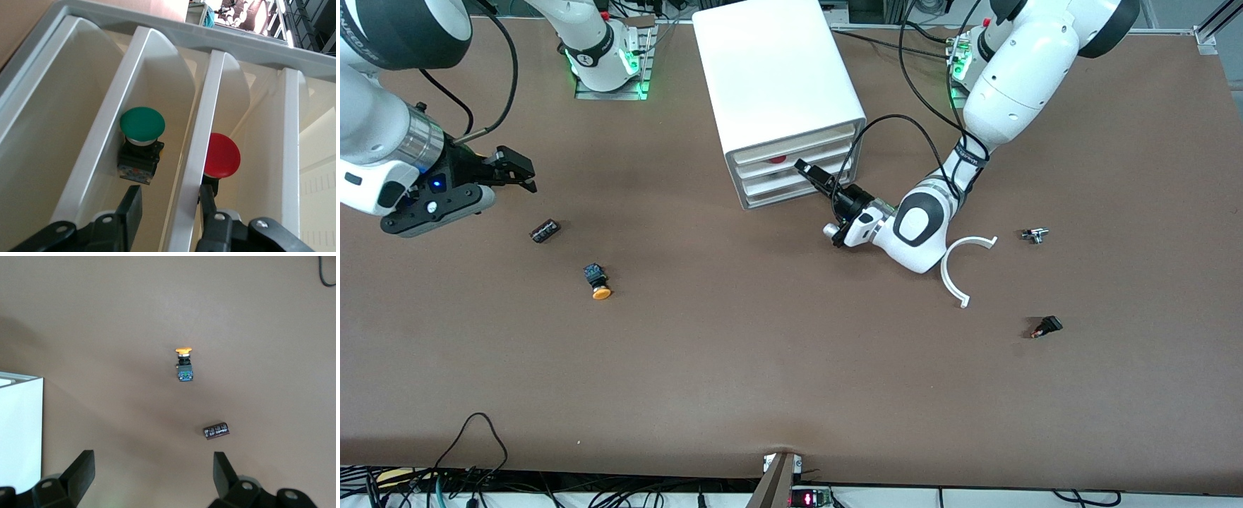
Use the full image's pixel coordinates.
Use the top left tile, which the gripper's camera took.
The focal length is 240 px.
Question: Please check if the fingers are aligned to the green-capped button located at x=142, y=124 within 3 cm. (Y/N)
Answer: N

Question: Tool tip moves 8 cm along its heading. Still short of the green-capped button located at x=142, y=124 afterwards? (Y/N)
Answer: N

